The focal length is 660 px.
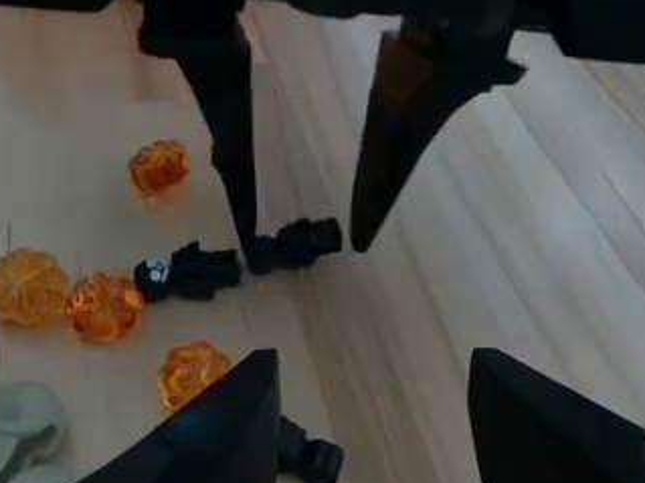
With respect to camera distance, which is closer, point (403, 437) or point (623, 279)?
point (403, 437)

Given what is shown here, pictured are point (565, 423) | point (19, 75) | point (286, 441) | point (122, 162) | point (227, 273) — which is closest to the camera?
point (565, 423)

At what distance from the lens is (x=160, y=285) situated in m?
0.21

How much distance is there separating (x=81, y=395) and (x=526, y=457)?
14.3 centimetres

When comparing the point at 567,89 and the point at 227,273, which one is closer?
the point at 227,273

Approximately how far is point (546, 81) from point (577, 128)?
38 millimetres

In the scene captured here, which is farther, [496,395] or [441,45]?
[441,45]

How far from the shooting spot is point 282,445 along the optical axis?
18.0 centimetres

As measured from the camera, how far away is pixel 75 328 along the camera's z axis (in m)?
0.20

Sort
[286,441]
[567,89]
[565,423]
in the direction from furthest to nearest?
[567,89], [286,441], [565,423]

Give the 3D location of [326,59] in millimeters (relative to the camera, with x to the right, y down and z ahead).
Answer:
(2, -89, 328)

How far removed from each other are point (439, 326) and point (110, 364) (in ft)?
0.36

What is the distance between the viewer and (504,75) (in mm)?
188

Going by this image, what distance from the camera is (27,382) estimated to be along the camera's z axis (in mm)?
172

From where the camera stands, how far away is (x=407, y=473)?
0.19 m

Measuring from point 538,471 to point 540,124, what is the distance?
0.902ft

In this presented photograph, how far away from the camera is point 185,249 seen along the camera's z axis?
0.22 meters

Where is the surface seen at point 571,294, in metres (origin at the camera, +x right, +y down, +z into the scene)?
(0.096, 0.020, 0.256)

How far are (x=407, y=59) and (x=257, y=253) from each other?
8.1cm

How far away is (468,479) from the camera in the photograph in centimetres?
19.5

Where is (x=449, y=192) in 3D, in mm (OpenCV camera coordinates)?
(53, -20, 280)

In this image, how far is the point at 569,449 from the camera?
0.07 metres

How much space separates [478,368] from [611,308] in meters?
0.18
